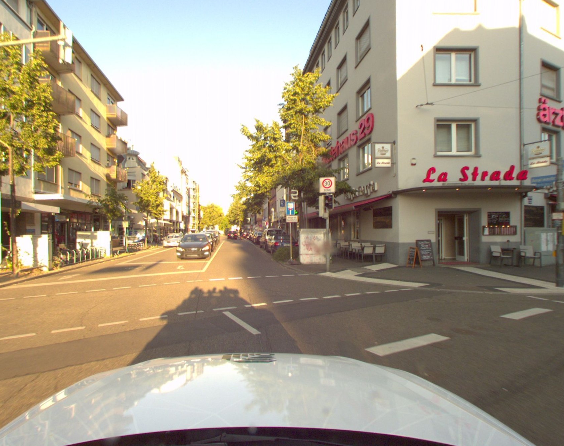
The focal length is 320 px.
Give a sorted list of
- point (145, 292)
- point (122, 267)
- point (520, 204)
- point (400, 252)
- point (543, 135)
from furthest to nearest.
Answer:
point (543, 135) > point (520, 204) > point (400, 252) > point (122, 267) > point (145, 292)

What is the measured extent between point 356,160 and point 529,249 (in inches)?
351

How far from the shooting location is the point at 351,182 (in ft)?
66.2

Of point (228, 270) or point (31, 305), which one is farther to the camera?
point (228, 270)

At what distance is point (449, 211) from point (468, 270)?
5473 mm

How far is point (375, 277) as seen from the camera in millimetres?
10951

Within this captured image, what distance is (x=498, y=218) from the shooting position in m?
15.4

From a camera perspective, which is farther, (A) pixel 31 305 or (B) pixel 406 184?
(B) pixel 406 184

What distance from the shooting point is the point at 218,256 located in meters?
18.6

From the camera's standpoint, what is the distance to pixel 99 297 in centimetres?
732

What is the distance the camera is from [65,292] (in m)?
7.90

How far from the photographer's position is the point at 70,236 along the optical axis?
23254 millimetres

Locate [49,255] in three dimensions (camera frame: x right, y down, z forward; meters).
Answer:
(-9.90, 1.35, 12.57)

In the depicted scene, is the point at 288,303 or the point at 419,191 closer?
the point at 288,303

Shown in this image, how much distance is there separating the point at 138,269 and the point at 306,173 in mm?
9463

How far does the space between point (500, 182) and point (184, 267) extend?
1414 centimetres

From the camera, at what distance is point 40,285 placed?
9.19m

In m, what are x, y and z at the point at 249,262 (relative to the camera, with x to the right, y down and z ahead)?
(-1.67, 1.90, 15.63)

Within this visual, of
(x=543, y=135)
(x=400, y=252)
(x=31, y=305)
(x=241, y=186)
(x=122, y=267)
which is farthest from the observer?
(x=241, y=186)

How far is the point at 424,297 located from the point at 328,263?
270 inches

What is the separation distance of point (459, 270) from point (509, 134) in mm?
7080

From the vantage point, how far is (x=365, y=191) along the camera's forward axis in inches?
703

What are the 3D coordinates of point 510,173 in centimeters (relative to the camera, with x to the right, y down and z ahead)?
(977, -210, 1544)
